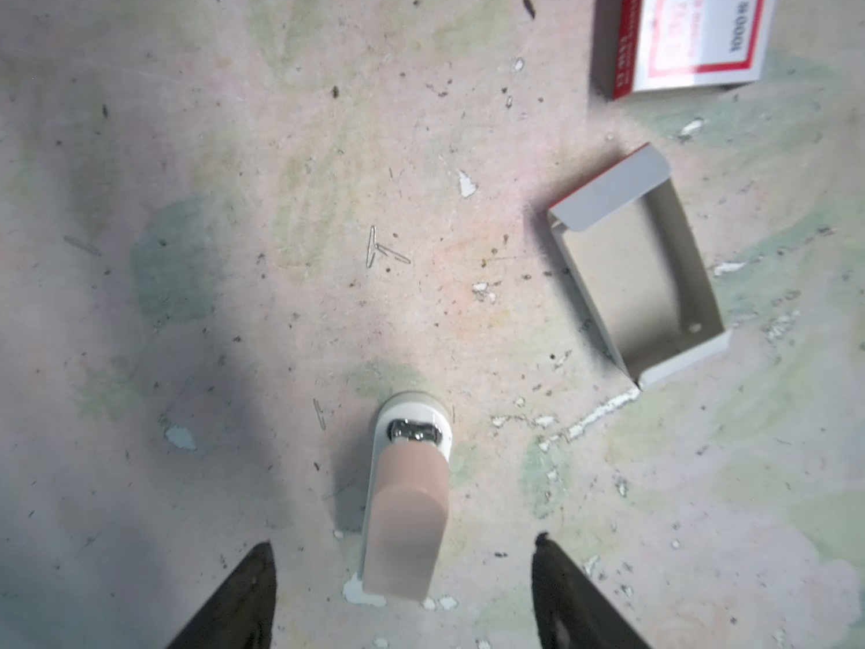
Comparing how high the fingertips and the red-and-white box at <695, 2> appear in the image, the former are lower.
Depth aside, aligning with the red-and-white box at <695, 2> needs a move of 2.7 inches to the right and 4.4 inches up.
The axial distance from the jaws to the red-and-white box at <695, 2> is 2.0 inches.
